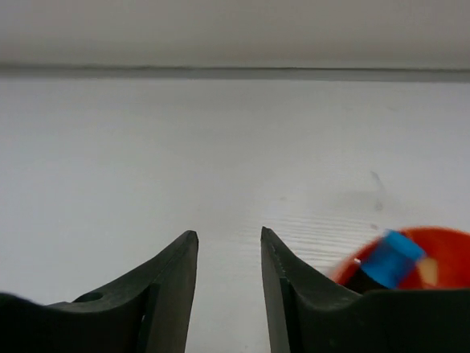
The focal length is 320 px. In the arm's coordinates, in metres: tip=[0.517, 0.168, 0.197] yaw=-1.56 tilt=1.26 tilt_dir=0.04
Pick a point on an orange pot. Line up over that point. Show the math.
Orange pot: pixel (457, 240)
Where the gripper would land: (252, 280)
Error right in the picture ≈ 0.140 m
Error up in the picture ≈ 0.010 m
Picture right, in the arm's axes = (cos(yaw), sin(yaw)) = (cos(-1.56), sin(-1.56)) = (0.011, -1.000)
Picture up, in the arm's axes = (-sin(yaw), cos(yaw)) = (1.000, 0.011)
Move = error right * picture right + error up * picture up = 0.140 * (0.011, -1.000) + 0.010 * (1.000, 0.011) = (0.012, -0.140) m
New position = tip + move = (0.517, 0.168) + (0.012, -0.140) = (0.529, 0.028) m
Length of the move = sqrt(0.012^2 + (-0.140)^2) = 0.141 m
Lined up before the move (within 0.02 m)? 0.141 >= 0.02, so no
